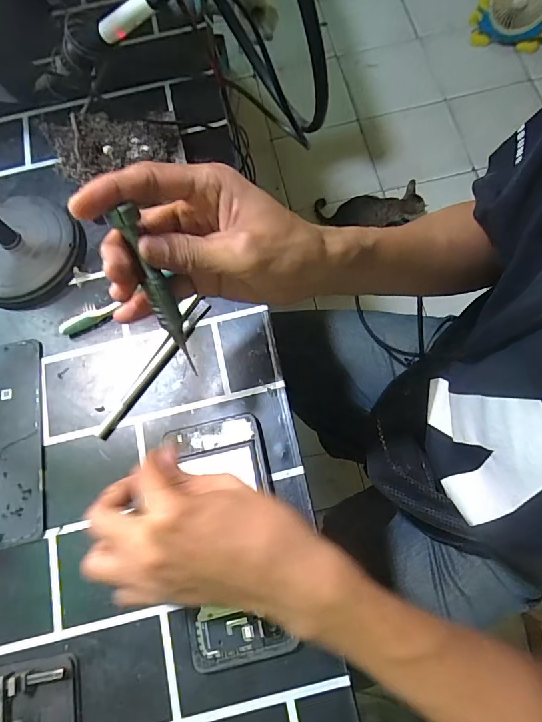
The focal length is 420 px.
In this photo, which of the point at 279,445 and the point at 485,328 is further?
the point at 485,328

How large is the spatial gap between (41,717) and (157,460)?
0.624ft

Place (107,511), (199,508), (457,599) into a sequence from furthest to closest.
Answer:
(457,599) > (107,511) > (199,508)

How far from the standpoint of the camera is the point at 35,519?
32.5cm

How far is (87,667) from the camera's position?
289 millimetres

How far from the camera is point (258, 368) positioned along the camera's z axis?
34.8 centimetres

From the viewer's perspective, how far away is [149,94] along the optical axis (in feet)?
1.56

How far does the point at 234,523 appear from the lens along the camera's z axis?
0.22 m

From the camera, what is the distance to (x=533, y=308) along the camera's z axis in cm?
27.5

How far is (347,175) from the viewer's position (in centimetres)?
129.3

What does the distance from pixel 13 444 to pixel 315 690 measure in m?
0.29

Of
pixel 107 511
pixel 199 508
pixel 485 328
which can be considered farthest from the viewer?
pixel 485 328

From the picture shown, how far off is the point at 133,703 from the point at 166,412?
0.20m

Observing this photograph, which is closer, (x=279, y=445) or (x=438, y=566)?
(x=279, y=445)

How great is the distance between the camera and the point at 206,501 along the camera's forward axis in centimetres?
22.1

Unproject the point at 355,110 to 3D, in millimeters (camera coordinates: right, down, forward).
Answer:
(299, -869, 1484)

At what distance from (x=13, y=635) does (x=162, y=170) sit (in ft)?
1.09

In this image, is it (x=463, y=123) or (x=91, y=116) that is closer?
(x=91, y=116)

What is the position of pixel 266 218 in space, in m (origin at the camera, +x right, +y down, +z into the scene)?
(-0.002, -0.081, 0.245)

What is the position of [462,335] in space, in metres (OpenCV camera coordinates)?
(0.200, -0.025, 0.423)

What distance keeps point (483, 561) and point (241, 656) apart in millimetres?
330

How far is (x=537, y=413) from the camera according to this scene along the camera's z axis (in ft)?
0.90

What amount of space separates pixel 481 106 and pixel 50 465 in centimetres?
166.8
